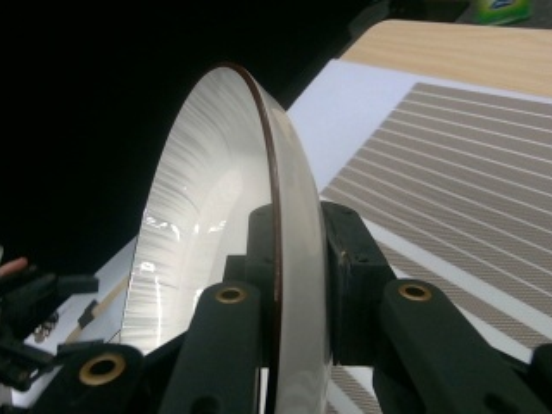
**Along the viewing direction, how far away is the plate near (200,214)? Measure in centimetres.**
19.3 centimetres.

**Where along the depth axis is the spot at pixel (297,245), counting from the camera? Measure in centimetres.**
7.7 centimetres.

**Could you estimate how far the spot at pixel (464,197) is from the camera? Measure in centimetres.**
28.4 centimetres.

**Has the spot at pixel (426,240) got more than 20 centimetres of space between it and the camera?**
Yes.

